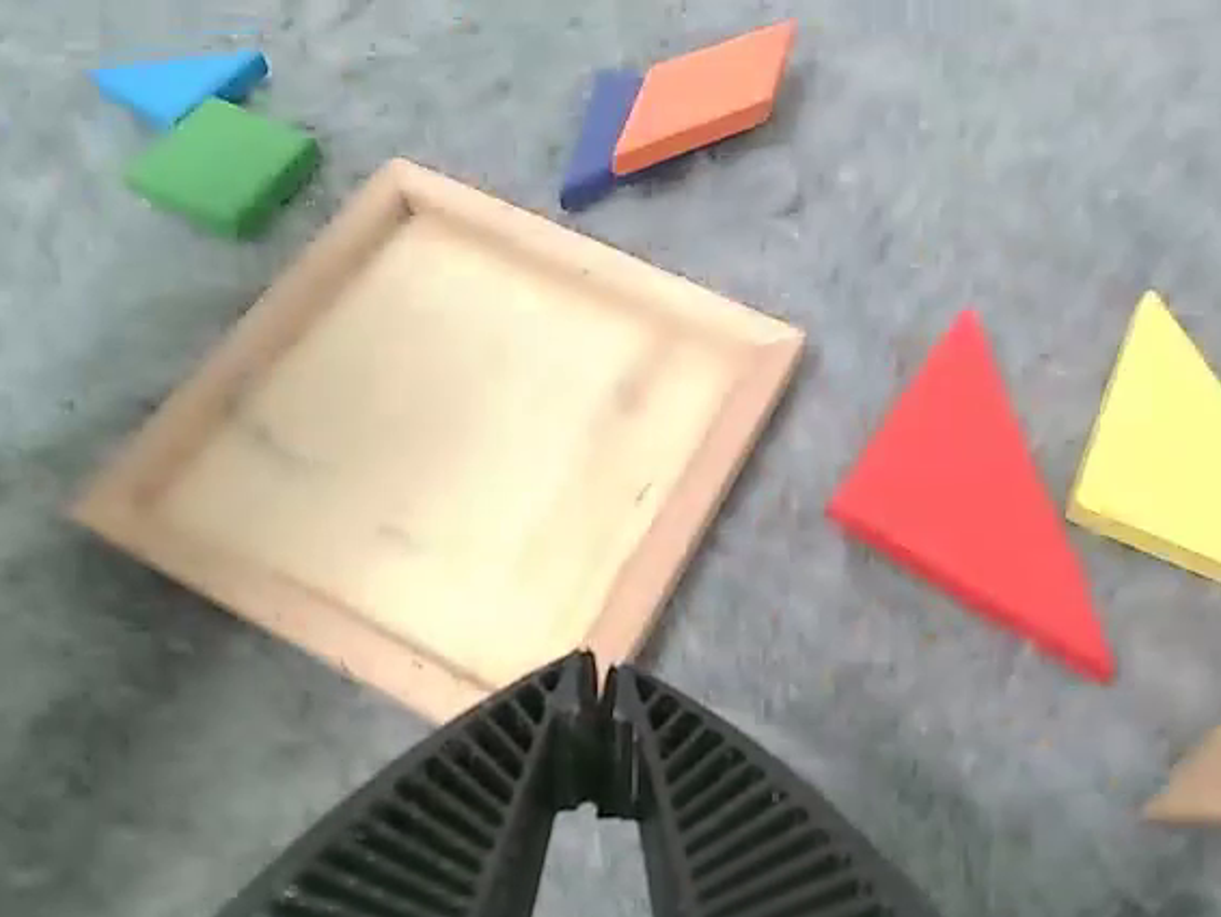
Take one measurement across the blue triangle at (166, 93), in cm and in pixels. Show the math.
Real span ≈ 4.4 cm
Edge pixels: (110, 101), (259, 81)
Apparent span = sqrt((259 - 110)^2 + (101 - 81)^2) = 150 px
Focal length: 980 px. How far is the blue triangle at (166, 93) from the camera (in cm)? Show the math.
Depth = focal length * real span / apparent span = 980 * 4.4 / 150 = 28.7 cm
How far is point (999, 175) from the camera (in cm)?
27.1
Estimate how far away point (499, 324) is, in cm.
24.9
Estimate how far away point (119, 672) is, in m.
0.209
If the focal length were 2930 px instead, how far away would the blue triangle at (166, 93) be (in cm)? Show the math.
Depth = focal length * real span / apparent span = 2930 * 4.4 / 150 = 85.9 cm
